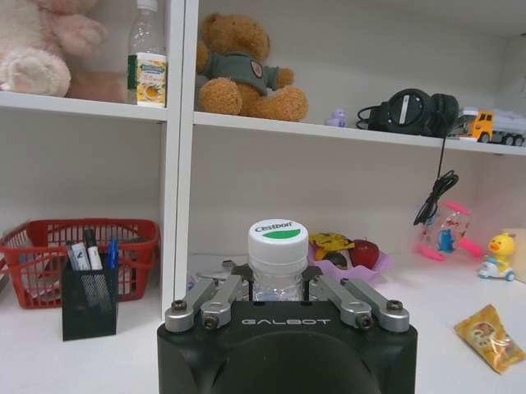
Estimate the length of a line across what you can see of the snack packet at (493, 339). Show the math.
Physical size ≈ 6.2 cm
Opposite edges: (475, 352), (506, 330)
Apparent size = √((506 − 475)² + (352 − 330)²) = 38 px
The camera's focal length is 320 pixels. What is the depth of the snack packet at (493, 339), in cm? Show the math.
Depth = focal length × physical size / apparent size = 320 × 6.2 / 38 = 52.2 cm
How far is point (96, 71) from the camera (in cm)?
62.4
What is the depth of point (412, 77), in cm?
88.0
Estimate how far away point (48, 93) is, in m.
0.438
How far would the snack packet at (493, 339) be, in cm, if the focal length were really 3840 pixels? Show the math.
Depth = focal length × physical size / apparent size = 3840 × 6.2 / 38 = 626.5 cm
